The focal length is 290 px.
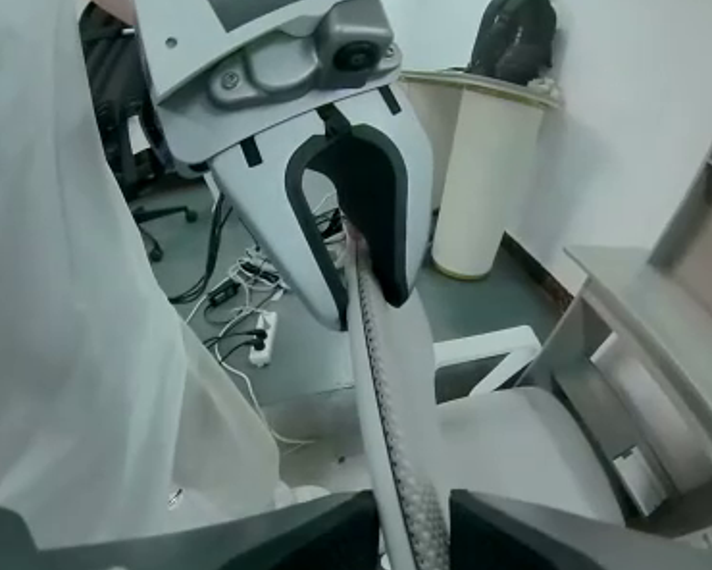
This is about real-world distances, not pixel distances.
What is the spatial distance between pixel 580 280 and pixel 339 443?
1158 millimetres

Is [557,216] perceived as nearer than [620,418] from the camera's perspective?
No

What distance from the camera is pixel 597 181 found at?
34.47 inches

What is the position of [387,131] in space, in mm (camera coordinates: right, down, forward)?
(13, -71, 132)

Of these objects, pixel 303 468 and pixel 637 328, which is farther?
pixel 303 468

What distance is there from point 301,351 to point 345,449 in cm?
37.7

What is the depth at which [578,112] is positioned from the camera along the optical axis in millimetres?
911

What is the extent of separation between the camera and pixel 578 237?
99.1cm

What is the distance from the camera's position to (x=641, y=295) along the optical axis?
47.7cm

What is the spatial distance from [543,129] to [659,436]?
1.33 m

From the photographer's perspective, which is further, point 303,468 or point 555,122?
point 555,122

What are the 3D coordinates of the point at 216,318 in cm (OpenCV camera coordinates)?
(-50.2, 10.6, 102.7)

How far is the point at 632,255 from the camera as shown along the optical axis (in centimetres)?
62.7

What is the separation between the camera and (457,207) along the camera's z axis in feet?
3.61

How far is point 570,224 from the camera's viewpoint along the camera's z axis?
1028mm

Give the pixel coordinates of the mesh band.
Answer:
(395, 432)

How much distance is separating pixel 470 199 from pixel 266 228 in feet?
3.53

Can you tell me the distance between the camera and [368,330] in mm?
127
